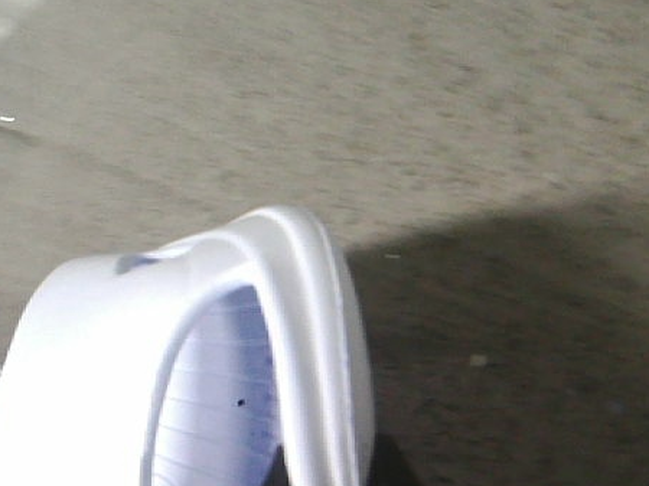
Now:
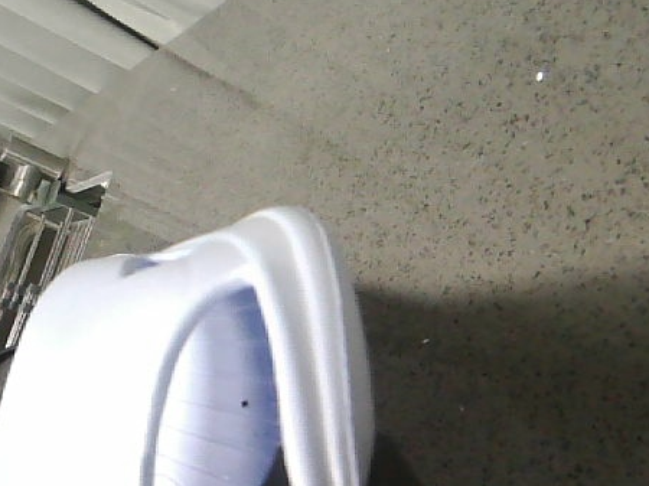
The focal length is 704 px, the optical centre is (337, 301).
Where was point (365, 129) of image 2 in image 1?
[116, 189]
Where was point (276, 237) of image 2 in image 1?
moved
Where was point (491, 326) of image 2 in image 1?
hidden
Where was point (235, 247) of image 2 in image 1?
moved
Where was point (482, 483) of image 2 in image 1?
out of view
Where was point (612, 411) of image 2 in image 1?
hidden
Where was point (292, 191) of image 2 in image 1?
[60, 256]
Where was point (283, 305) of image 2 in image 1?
moved
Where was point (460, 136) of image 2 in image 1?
[190, 194]
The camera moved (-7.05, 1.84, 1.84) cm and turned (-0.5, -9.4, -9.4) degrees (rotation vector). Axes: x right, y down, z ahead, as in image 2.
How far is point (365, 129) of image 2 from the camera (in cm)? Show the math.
Same point in image 1: (116, 189)
Lens distortion: small
Without the rotation = (116, 189) rotated by (0.5, 9.4, 9.4) degrees = (258, 162)
Shift in x = 258 - 365 = -107 px
Pixels from centre = 258 - 337 = -79 px
Depth = (focal length * move right - pixels from centre * move ahead) / shift = (704 * (-7.05) - (-79) * 1.84) / (-107) = (-4963.2 - (-145.36)) / (-107) = -4817.84 / (-107) = 45.0 cm
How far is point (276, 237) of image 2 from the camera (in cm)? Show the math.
Same point in image 1: it moved, so can't triangulate
Depth by eye ≈ 11.8 cm
